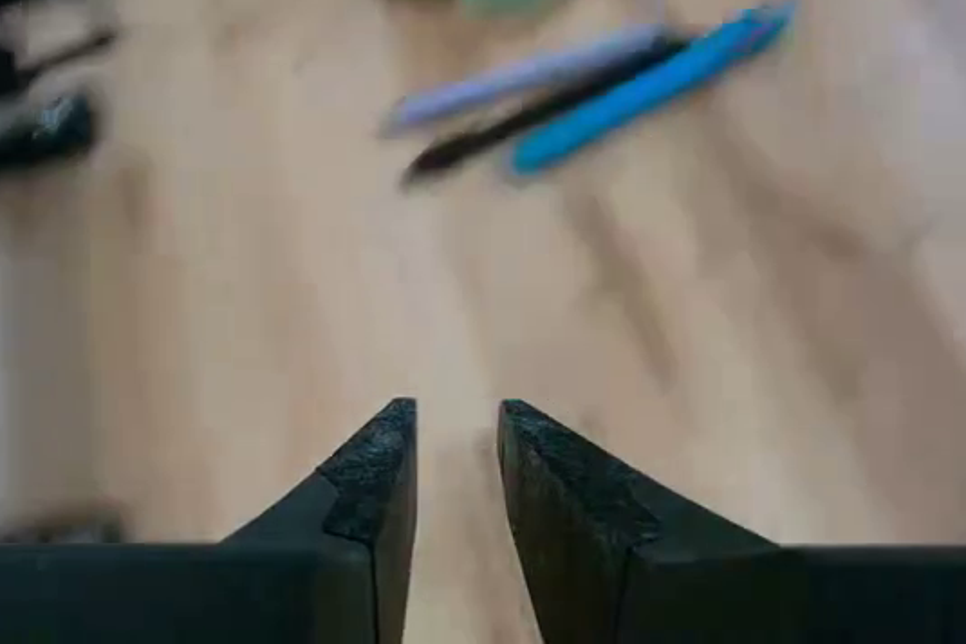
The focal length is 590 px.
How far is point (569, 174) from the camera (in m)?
0.257
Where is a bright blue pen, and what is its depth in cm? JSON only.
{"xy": [743, 36], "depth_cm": 25.0}
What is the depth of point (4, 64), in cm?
34.2
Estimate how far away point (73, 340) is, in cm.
28.1
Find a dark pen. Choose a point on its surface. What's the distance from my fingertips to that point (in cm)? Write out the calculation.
Where the fingertips would meet: pixel (463, 427), depth ~ 11.0 cm
Dark pen: pixel (470, 141), depth ~ 27.0 cm
Forward = object depth - fingertip depth = 27.0 - 11.0 = 16.0 cm
Right of the fingertips ~ 1.8 cm
Down from the fingertips ~ -10.4 cm
Straight-line distance = sqrt(forward**2 + right**2 + down**2) = sqrt(16.0**2 + 1.8**2 + (-10.4)**2) = 19.2 cm
